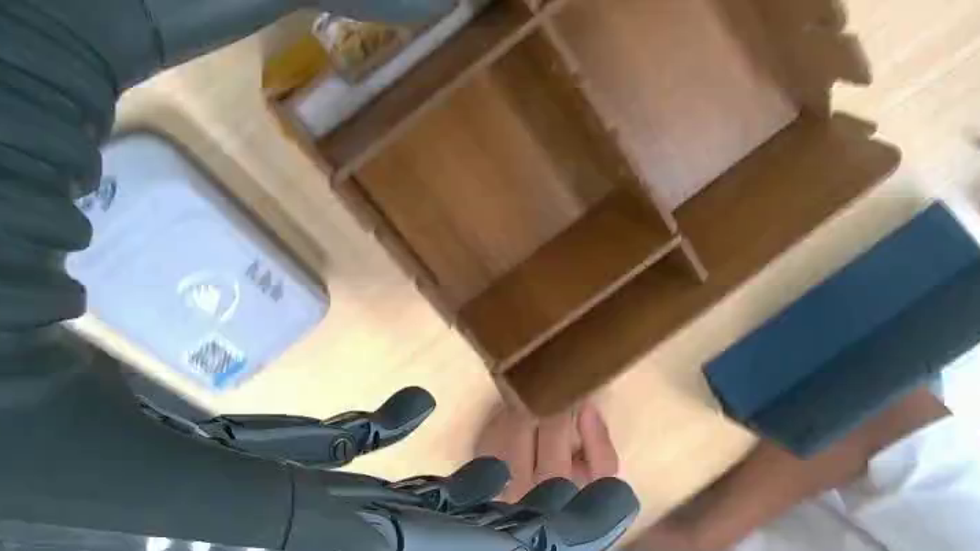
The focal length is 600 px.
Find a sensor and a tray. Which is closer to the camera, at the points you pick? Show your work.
Sensor: at (189, 295), depth ≈ 28.5 cm
Tray: at (587, 206), depth ≈ 31.9 cm
Depths: 28.5 < 31.9
Closer to the camera: sensor
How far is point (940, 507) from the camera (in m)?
0.54
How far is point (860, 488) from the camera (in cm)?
58.8
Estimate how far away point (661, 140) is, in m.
0.32
